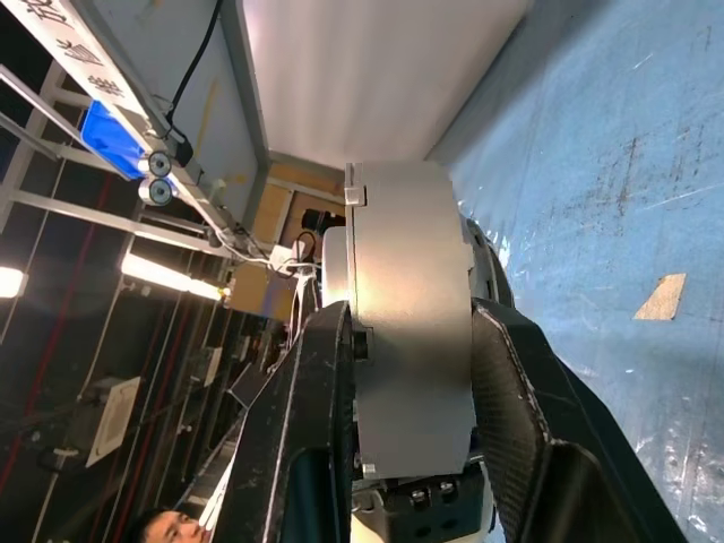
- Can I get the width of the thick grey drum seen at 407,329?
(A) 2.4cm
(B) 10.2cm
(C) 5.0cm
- (A) 2.4cm
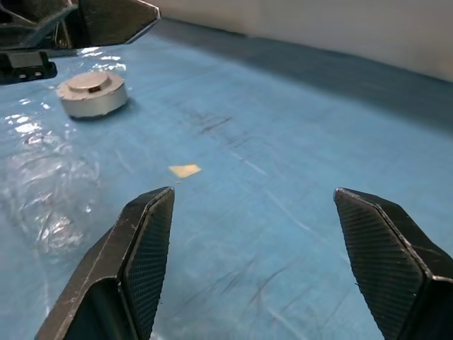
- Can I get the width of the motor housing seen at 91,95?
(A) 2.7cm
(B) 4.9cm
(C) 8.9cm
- (C) 8.9cm
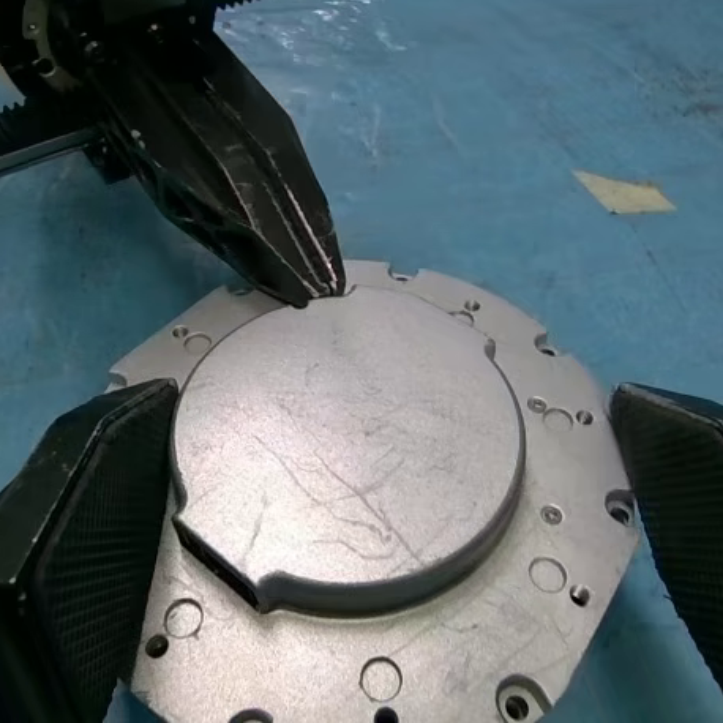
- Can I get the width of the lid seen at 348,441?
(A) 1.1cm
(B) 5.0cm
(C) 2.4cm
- (B) 5.0cm
